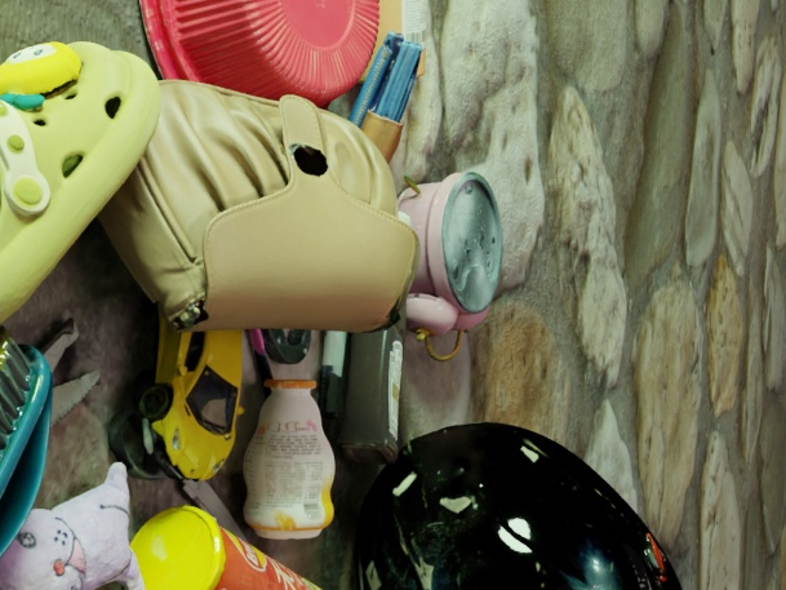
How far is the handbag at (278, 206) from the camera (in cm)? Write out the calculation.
Edge pixels: (101, 225), (410, 227)
Actual span ≈ 18.3 cm
Apparent span = √((410 - 101)² + (227 - 225)²) = 309 px
Focal length ≈ 1180 px
Depth = focal length · actual span / apparent span = 1180 · 18.3 / 309 = 69.9 cm
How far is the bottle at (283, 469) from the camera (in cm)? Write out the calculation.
Edge pixels: (288, 379), (288, 540)
Actual span ≈ 11.1 cm
Apparent span = 540 - 379 = 161 px
Depth = focal length · actual span / apparent span = 1180 · 11.1 / 161 = 81.4 cm
